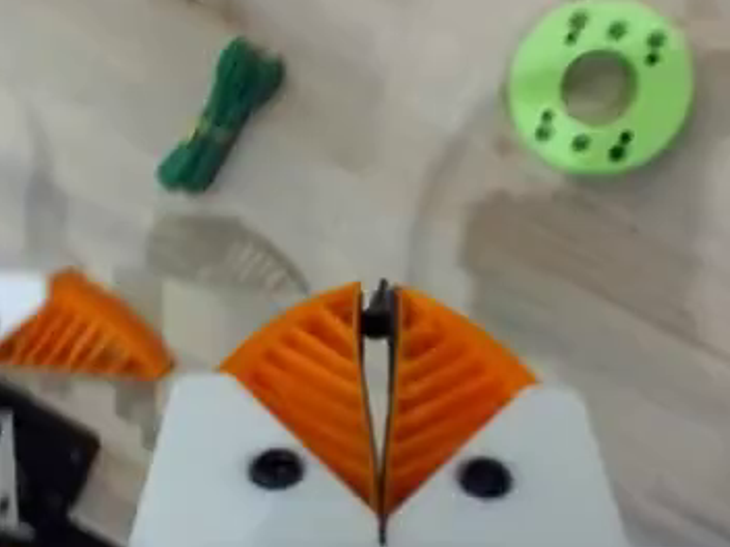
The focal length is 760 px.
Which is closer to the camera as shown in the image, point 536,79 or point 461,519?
point 461,519

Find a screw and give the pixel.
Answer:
(380, 311)

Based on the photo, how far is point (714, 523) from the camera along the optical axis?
0.432m

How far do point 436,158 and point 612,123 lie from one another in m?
0.095

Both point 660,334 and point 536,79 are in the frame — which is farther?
point 660,334

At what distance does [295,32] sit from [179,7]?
7.2 cm

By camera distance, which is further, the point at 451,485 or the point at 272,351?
the point at 272,351

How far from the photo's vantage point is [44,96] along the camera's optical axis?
0.471 meters

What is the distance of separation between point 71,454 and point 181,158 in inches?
8.65

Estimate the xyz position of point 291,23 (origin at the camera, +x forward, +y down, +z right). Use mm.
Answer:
(430, -142, -42)

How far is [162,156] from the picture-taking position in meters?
0.462

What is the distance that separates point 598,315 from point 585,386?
0.042 meters

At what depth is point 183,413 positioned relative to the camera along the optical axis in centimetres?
13.6

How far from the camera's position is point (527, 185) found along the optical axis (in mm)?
419

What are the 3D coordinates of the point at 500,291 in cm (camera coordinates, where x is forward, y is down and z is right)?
(43.3, 1.0, 7.7)

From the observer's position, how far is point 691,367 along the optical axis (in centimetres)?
41.8

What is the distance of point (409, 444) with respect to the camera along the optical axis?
0.138 m

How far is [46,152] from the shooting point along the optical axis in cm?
47.8
